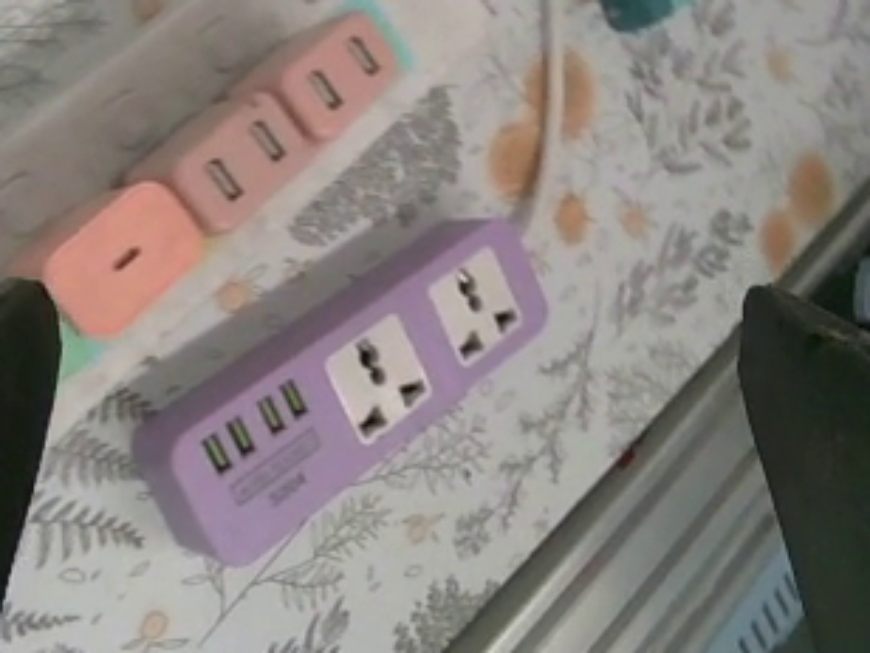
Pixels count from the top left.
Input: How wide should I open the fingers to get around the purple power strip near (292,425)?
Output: about 5.5 centimeters
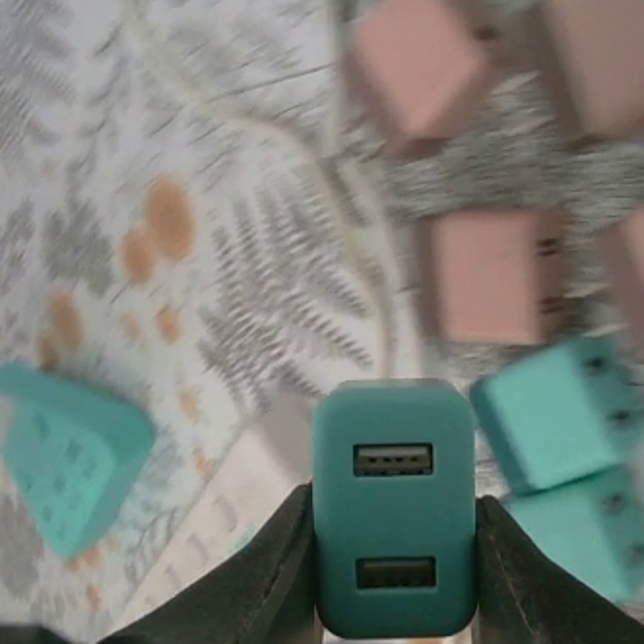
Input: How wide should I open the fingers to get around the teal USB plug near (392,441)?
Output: about 2.5 centimeters
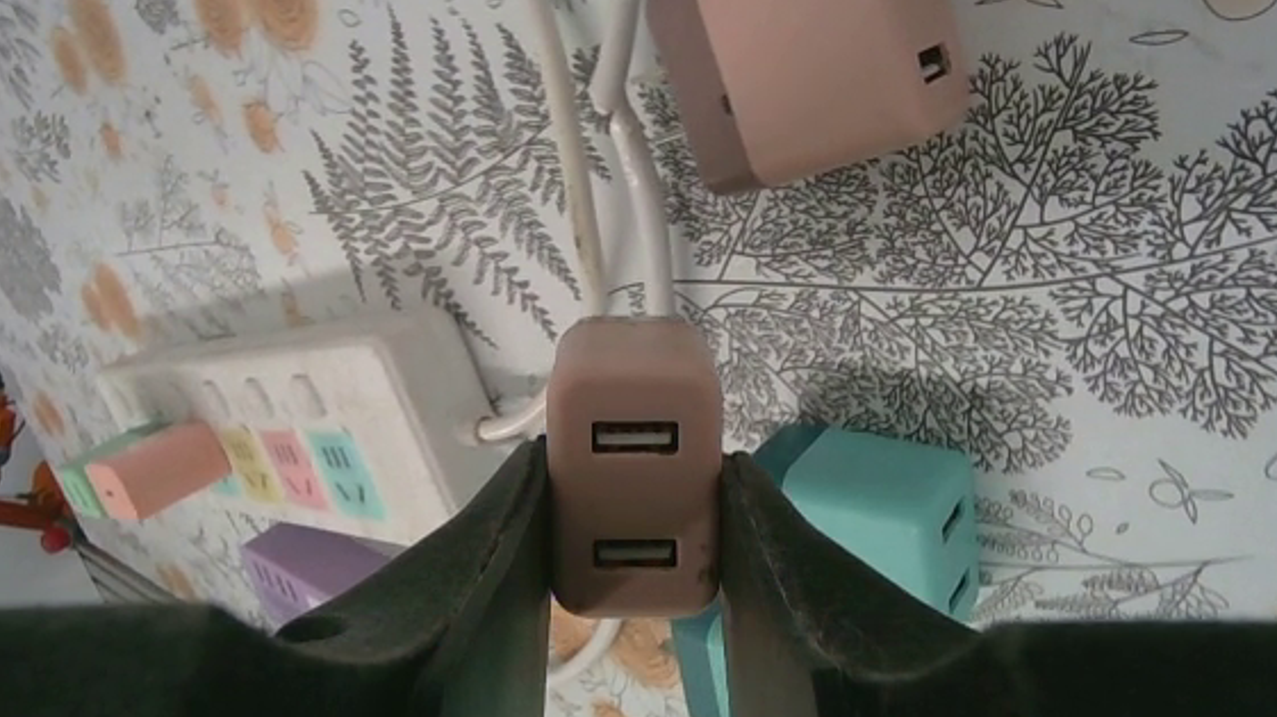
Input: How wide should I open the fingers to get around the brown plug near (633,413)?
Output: about 2.5 centimeters
